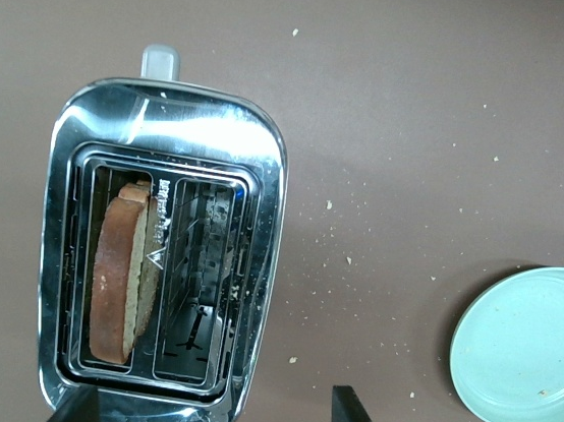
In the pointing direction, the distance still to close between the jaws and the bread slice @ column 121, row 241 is 5.3 cm.
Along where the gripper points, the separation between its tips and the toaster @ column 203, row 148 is 8.4 cm.
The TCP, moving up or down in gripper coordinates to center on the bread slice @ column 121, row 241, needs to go 6.0 cm up.
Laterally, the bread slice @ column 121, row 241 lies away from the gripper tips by 5.4 cm to the left.
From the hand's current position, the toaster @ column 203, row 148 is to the left.
